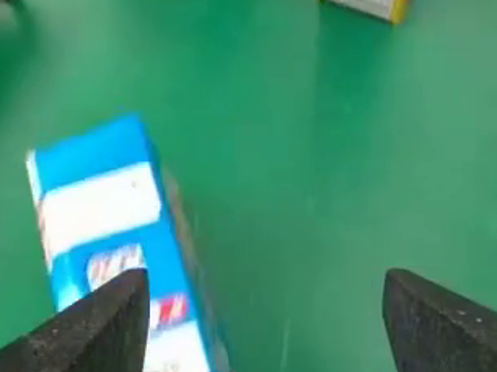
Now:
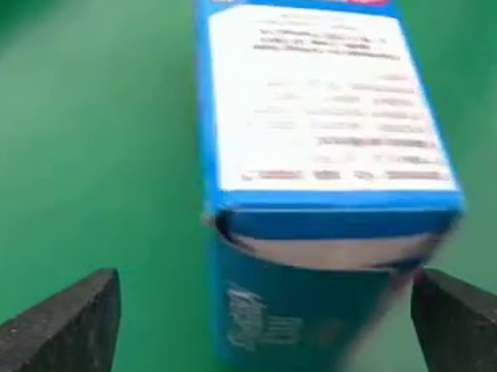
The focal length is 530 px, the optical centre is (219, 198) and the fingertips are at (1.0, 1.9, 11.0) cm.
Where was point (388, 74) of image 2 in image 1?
out of view
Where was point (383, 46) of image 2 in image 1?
[188, 365]
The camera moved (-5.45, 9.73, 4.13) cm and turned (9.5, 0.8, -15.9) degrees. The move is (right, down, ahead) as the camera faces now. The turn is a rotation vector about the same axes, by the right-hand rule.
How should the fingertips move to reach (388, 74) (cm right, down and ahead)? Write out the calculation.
Match in image 1: out of view, so can't triangulate
Depth ≈ 9.1 cm
Right of the camera = (x − centre x) × depth ÷ focal length = (388 − 219) × 9.1 ÷ 530 = 2.9 cm
Down from the camera = (y − centre y) × depth ÷ focal length = (74 − 198) × 9.1 ÷ 530 = -2.1 cm
From the fingertips = (right, down, depth) − fingertips = (2.9, -2.1, 9.1) − (1.0, 1.9, 11.0) = (1.9, -4.0, -1.9) cm
Would closing now pinch that exact spot? no
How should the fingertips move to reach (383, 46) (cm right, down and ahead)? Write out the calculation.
Match in image 1: (188, 365)
Lens distortion: small
Without the rotation = (188, 365) rotated by (-9.5, -0.8, 15.9) degrees = (118, 450)
Parallax in y = 450 − 46 = 404 px
Pixels from centre = 450 − 198 = 252 px
Depth = (focal length × move down − pixels from centre × move ahead) ÷ parallax = (530 × 9.73 − 252 × 4.13) ÷ 404 = (5156.9 − 1040.76) ÷ 404 = 4116.14 ÷ 404 = 10.2 cm
Right of the camera = (x − centre x) × depth ÷ focal length = (383 − 219) × 10.2 ÷ 530 = 3.2 cm
Down from the camera = (y − centre y) × depth ÷ focal length = (46 − 198) × 10.2 ÷ 530 = -2.9 cm
From the fingertips = (right, down, depth) − fingertips = (3.2, -2.9, 10.2) − (1.0, 1.9, 11.0) = (2.2, -4.8, -0.8) cm
Would closing now pinch that exact spot? no
